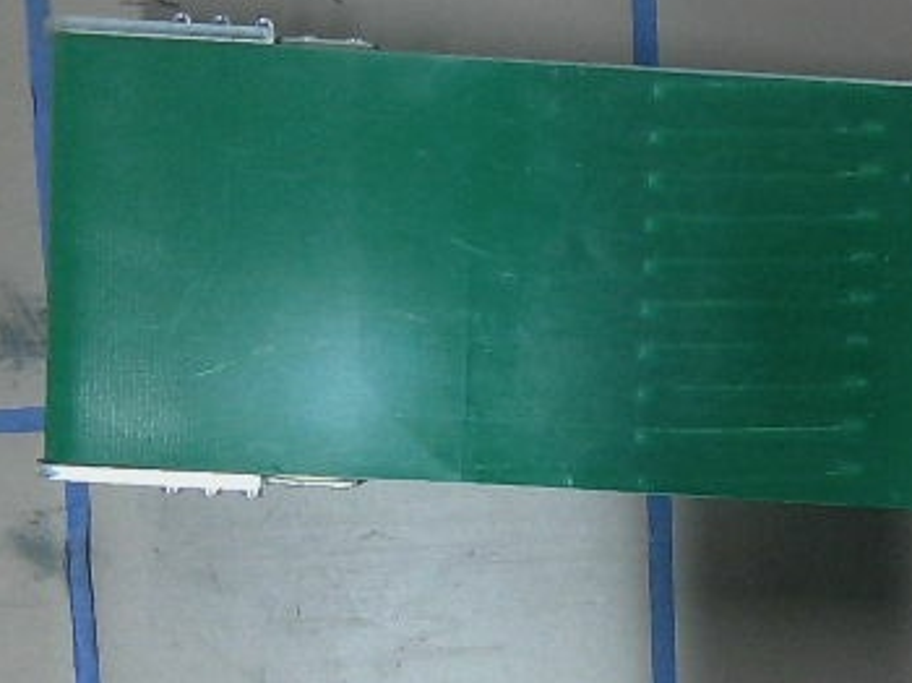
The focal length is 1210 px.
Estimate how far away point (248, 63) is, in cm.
41.9
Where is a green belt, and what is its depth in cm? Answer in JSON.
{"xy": [353, 264], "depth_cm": 42.5}
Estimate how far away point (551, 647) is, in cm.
51.0
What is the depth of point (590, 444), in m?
0.429
